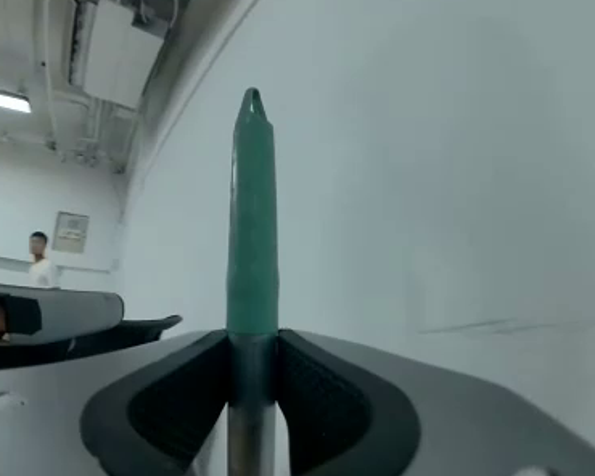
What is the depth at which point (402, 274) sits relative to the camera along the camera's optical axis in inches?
9.61

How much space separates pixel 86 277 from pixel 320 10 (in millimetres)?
3892

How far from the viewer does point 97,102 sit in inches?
70.75

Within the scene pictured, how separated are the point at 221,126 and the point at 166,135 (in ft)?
2.96

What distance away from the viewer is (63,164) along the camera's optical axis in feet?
8.13

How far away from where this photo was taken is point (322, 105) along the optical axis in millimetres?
341

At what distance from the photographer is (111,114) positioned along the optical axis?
2.06 m

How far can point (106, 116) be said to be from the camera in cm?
203.9

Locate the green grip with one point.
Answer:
(253, 229)

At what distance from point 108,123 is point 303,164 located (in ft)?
10.13

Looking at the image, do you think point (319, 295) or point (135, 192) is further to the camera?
point (135, 192)

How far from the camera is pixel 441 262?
218mm

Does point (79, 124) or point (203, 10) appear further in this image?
point (79, 124)

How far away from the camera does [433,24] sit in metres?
0.21

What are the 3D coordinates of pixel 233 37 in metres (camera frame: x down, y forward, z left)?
(-0.692, 0.660, 0.197)

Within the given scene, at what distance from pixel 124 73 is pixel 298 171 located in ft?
6.60

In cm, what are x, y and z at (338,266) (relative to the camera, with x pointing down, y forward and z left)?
(3.5, 30.3, -5.1)

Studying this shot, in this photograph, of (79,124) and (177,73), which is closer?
(177,73)
